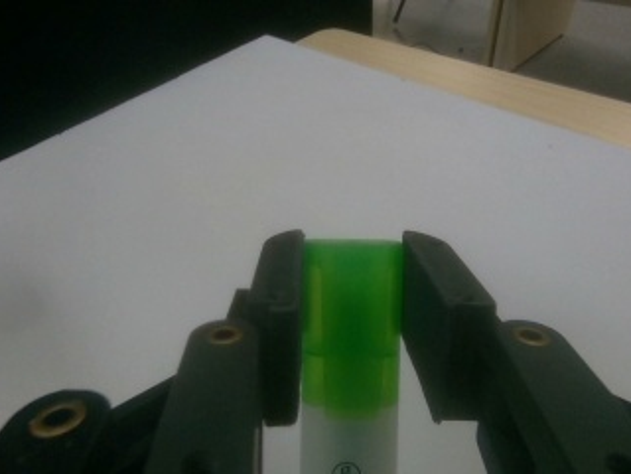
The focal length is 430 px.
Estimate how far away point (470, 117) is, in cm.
32.5
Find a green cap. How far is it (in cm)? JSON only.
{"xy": [351, 267], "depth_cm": 9.0}
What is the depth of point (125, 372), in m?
0.213
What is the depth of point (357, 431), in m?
0.092
